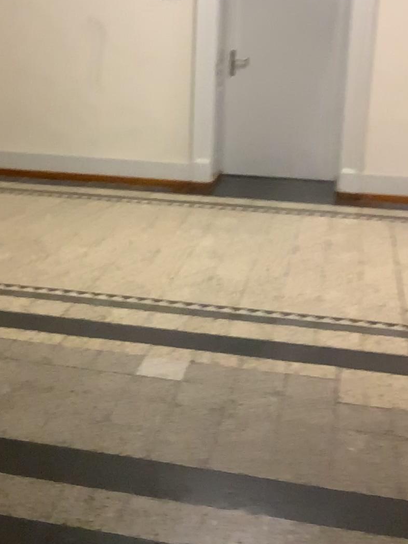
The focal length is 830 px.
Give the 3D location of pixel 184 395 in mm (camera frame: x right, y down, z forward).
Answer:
(-77, 471, 3255)

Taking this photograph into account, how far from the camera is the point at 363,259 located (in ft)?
16.2

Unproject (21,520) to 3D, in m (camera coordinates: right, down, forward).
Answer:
(-0.53, 0.71, 2.45)

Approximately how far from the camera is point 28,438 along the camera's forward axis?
9.45 feet

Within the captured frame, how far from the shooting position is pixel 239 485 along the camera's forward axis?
2675mm

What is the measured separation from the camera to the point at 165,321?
398 cm

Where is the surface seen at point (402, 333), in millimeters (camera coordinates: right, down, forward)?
(900, 274, 3915)

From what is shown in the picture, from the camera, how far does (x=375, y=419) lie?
313 cm

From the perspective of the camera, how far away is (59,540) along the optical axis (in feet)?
7.77

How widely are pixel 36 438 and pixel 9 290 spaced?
1524 mm

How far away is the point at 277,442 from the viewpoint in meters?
2.93

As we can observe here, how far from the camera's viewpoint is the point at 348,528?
2.50 m

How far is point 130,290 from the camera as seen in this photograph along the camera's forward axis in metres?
4.37
